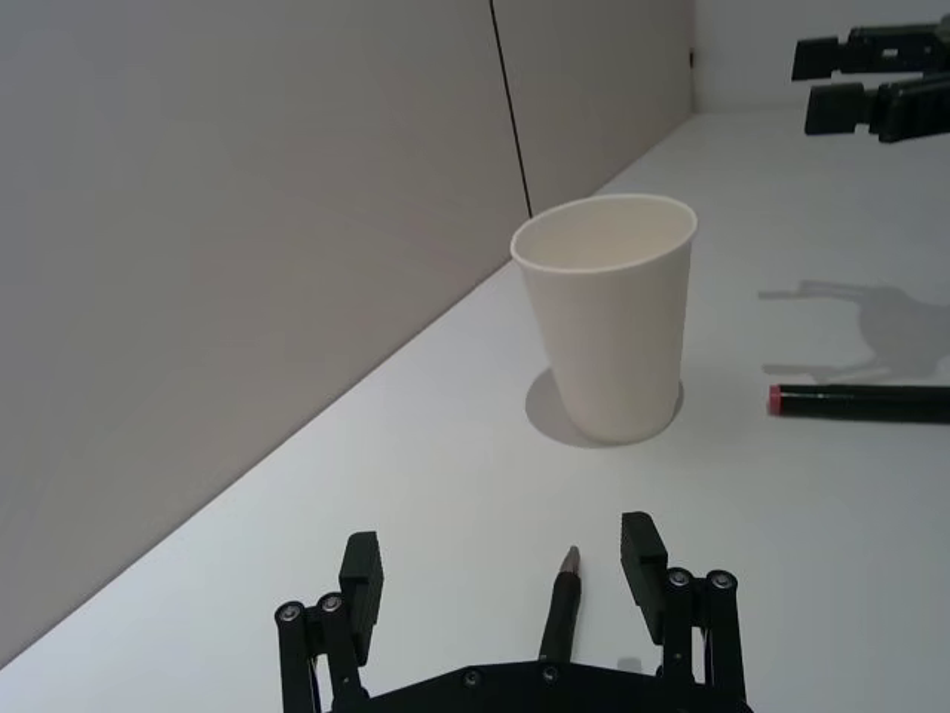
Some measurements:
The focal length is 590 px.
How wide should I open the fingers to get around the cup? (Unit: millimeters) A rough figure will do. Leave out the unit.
72
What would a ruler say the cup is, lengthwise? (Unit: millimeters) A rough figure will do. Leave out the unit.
131
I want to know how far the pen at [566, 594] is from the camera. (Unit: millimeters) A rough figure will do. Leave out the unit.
240
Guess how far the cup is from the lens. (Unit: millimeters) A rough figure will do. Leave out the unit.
271
